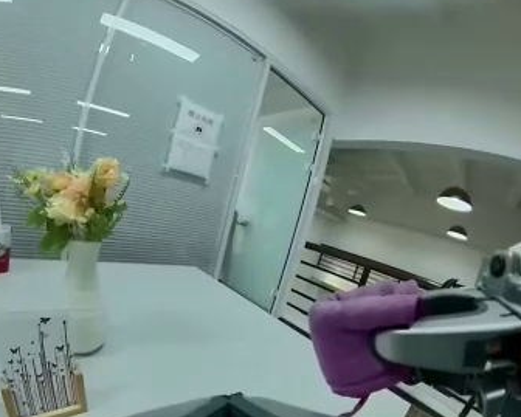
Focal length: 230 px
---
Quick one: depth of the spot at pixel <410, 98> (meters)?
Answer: 2.06 m.
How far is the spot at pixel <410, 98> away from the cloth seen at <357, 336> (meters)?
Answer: 2.60 m.
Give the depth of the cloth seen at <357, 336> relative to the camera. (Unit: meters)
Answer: 0.14 m.
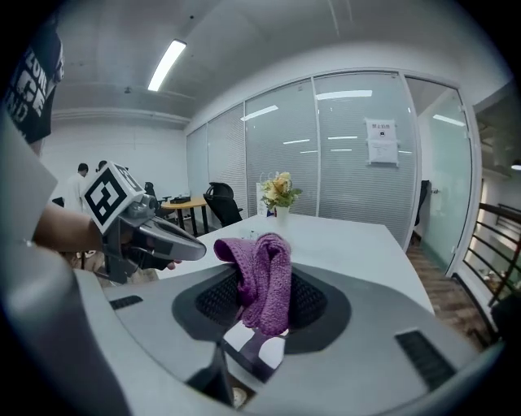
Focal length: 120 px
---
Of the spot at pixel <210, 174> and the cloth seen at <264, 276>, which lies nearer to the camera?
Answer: The cloth seen at <264, 276>.
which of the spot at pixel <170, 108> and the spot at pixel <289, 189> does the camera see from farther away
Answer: The spot at pixel <170, 108>.
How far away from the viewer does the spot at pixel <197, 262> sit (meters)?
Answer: 0.42 m.
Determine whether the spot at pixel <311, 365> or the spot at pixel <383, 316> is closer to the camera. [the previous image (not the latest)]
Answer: The spot at pixel <383, 316>.
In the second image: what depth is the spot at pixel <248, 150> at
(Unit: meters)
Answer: 1.67 m.
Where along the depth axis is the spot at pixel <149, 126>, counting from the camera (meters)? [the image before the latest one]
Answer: 1.24 m.
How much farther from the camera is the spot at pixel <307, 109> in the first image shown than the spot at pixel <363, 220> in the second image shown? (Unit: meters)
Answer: 1.33 m.
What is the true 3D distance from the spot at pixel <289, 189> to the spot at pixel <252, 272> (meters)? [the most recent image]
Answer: 0.37 m.
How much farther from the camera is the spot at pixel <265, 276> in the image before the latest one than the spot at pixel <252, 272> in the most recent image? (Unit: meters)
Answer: 2.29 m.
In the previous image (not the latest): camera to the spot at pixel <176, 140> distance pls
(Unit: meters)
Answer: 1.36 m.
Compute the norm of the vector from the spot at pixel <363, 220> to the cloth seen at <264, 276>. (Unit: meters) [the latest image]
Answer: 1.39 m.
